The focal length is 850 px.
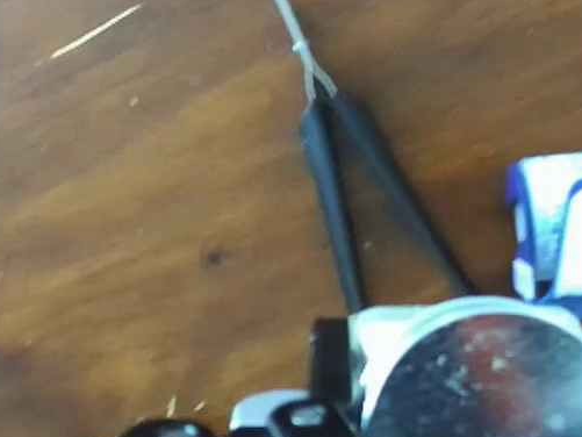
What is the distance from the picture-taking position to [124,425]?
39.8 centimetres

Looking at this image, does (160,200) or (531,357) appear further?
(160,200)

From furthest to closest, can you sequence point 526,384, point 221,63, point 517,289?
point 221,63 → point 517,289 → point 526,384

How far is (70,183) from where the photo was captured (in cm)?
38.8

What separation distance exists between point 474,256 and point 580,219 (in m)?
0.07

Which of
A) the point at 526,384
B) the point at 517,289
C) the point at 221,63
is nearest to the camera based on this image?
the point at 526,384

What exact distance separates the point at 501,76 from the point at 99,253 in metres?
0.19

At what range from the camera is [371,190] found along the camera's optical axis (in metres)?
0.37

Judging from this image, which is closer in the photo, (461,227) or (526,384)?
(526,384)

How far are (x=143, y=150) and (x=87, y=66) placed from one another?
0.04 meters

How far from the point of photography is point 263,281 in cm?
38.4

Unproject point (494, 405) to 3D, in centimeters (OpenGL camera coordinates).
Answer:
(3.4, -3.1, -14.1)

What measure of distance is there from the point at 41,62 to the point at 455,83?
0.596 ft

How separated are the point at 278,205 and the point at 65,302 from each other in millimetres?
109

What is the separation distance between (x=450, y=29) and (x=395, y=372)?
0.824ft

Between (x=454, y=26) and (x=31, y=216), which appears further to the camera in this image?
(x=31, y=216)

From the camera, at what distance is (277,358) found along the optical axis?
38.7cm

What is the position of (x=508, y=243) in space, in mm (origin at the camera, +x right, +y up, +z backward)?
(95, -11, -372)

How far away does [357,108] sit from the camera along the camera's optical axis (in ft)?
1.15

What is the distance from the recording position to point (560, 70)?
0.36 metres

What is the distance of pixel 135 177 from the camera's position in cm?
38.4

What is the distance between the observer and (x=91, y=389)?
15.64 inches

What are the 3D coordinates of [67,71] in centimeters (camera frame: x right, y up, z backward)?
(-9.8, 6.4, -38.2)
